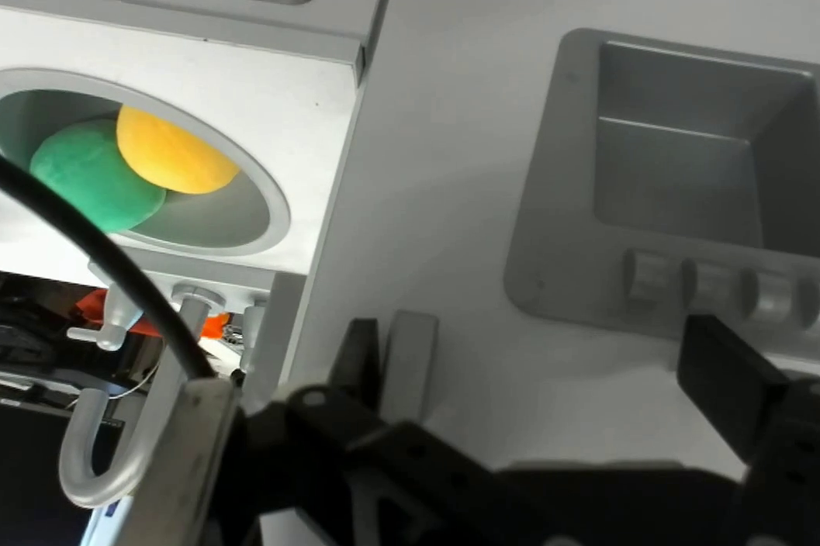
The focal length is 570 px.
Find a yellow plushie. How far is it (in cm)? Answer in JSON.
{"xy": [171, 157], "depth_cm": 29.5}
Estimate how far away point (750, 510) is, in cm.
7.5
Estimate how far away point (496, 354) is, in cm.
15.7
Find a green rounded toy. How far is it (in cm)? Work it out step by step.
Position in the image: (81, 167)
Opposite edges: (61, 131), (131, 227)
Size in the image = √((131 - 61)² + (227 - 131)²) = 119 px
Actual size ≈ 6.5 cm
Distance = focal length × actual size / size in the image = 570 × 6.5 / 119 = 31.1 cm
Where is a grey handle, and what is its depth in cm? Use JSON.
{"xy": [91, 489], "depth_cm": 38.1}
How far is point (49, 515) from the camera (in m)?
1.68
